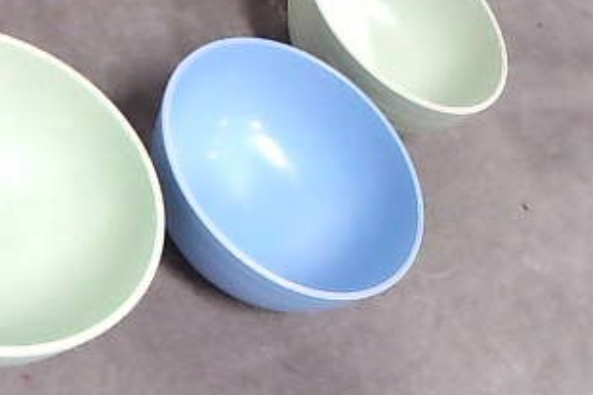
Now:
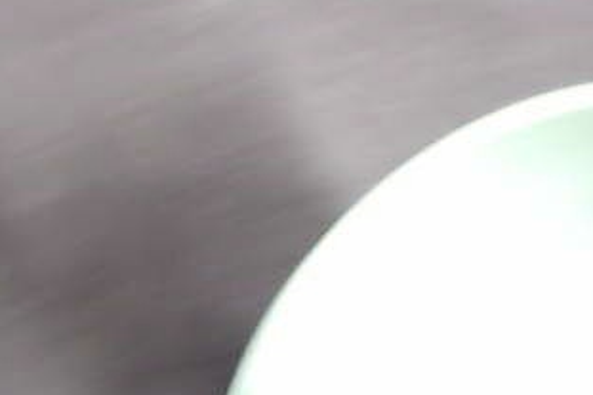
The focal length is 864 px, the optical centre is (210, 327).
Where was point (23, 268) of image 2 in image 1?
out of view
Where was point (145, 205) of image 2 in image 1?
out of view
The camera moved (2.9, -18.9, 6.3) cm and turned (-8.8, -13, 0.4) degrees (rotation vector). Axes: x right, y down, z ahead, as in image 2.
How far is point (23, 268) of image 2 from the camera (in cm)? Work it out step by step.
In image 1: out of view, so can't triangulate
Depth by eye ≈ 32.8 cm
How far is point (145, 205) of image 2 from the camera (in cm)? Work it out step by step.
In image 1: out of view, so can't triangulate
Depth by eye ≈ 34.9 cm
